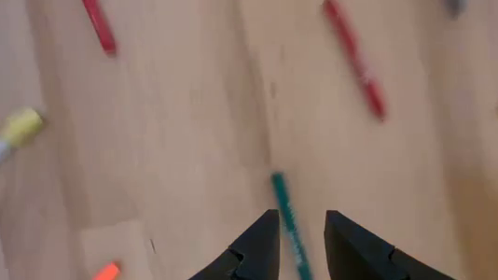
Input: Do you know how far the fingertips are from the thin green stick in centimeters?
Output: 8.8
